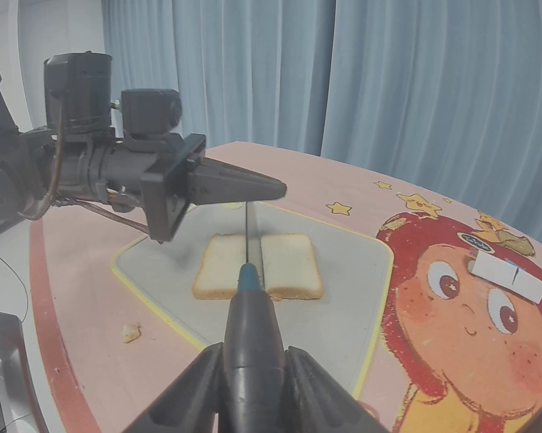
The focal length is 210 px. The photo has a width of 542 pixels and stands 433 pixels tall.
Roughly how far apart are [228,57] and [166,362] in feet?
4.694

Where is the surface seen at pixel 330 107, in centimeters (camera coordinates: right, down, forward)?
(25.6, -47.1, 86.6)

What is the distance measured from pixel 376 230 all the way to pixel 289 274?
152 millimetres

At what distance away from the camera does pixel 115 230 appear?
0.803ft

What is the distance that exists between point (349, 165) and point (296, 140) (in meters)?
0.657

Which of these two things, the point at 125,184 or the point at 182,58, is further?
the point at 182,58

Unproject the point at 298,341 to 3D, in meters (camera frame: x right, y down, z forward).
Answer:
(0.020, 0.086, 0.134)

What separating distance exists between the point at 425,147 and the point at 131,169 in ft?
3.100

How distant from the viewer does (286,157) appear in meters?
0.518

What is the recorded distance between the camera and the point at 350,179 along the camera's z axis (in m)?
0.412

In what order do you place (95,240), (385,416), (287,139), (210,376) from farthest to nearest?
(287,139), (95,240), (385,416), (210,376)

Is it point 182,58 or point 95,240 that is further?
point 182,58

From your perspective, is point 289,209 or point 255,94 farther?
point 255,94

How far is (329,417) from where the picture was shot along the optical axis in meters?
0.044

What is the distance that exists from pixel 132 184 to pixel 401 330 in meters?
0.234

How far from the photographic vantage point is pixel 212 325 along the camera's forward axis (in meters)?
0.141

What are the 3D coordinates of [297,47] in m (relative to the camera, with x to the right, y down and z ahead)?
(0.129, -0.780, 0.849)

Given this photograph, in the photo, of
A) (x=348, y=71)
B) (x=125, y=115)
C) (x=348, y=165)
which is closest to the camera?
(x=125, y=115)

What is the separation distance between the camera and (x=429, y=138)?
0.700 meters

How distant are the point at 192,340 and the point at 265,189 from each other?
0.125 m

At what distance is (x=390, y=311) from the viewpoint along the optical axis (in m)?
0.157

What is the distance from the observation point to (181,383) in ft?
0.177

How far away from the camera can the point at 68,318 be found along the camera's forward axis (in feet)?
0.422
